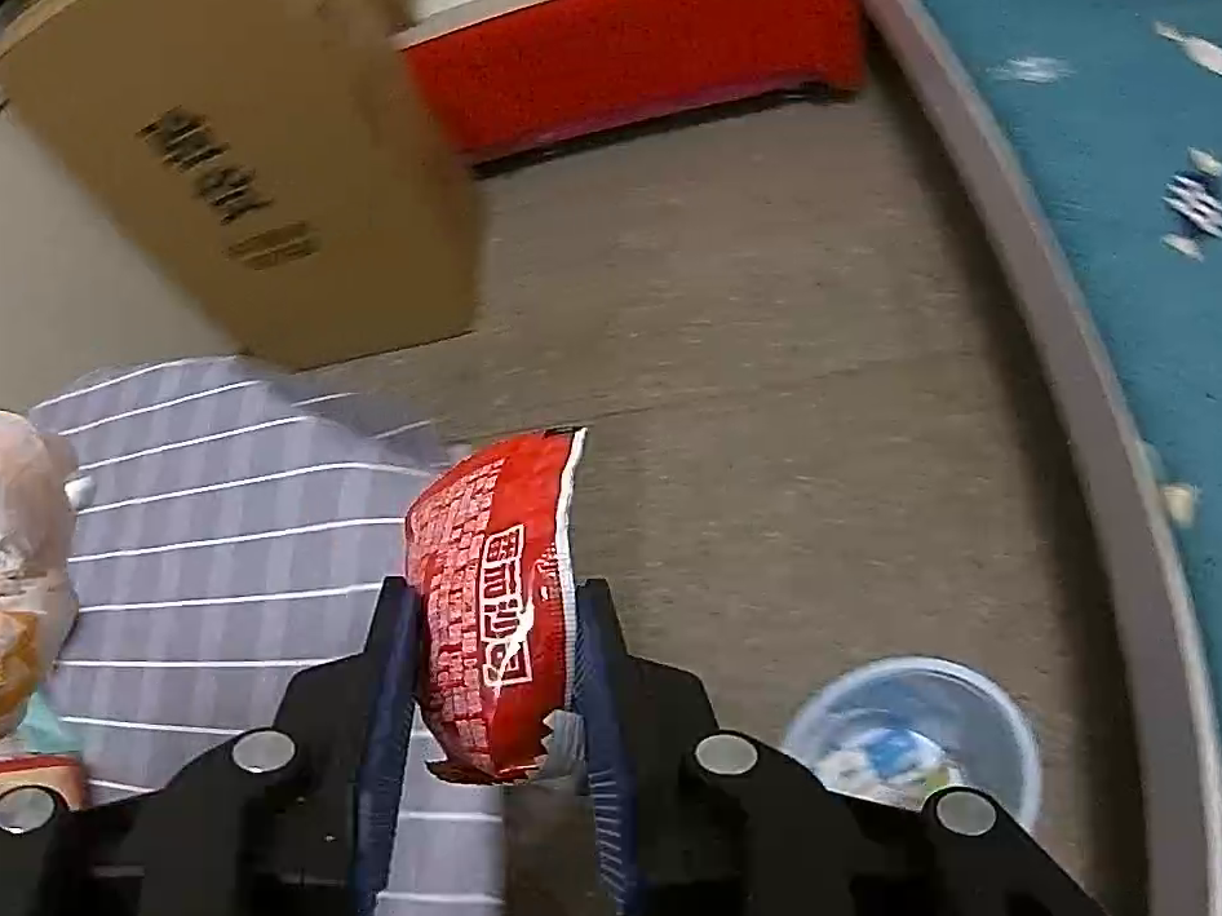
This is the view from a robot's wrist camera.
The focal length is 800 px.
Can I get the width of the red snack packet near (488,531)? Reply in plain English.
22 mm or so.
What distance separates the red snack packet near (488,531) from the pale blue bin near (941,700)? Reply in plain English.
Just about 742 mm.
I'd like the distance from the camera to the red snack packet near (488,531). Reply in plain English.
118 mm from the camera.
